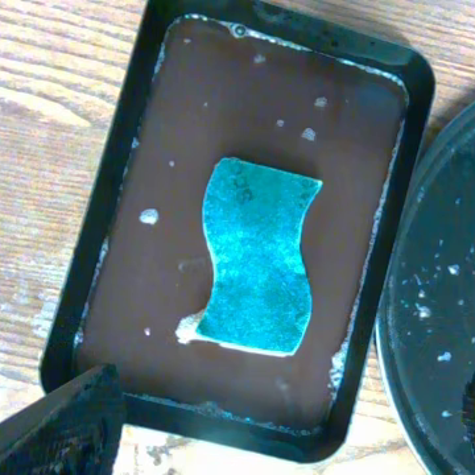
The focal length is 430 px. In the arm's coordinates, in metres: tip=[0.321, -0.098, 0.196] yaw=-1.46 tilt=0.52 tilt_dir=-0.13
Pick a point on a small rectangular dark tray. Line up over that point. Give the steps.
Small rectangular dark tray: at (327, 38)
Spot straight below the gripper: (255, 302)
Error right in the image: about 0.045 m
Error up in the image: about 0.177 m
Image right, in the arm's axes = (cos(yaw), sin(yaw)) = (cos(-1.46), sin(-1.46)) = (0.111, -0.994)
Image up, in the arm's axes = (-sin(yaw), cos(yaw)) = (0.994, 0.111)
Move = error right * image right + error up * image up = 0.045 * (0.111, -0.994) + 0.177 * (0.994, 0.111) = (0.181, -0.025) m
Goal = tip + move = (0.321, -0.098) + (0.181, -0.025) = (0.502, -0.123) m
Length of the move = sqrt(0.181^2 + (-0.025)^2) = 0.183 m
Lined up before moving (within 0.02 m)? 0.183 >= 0.02, so no
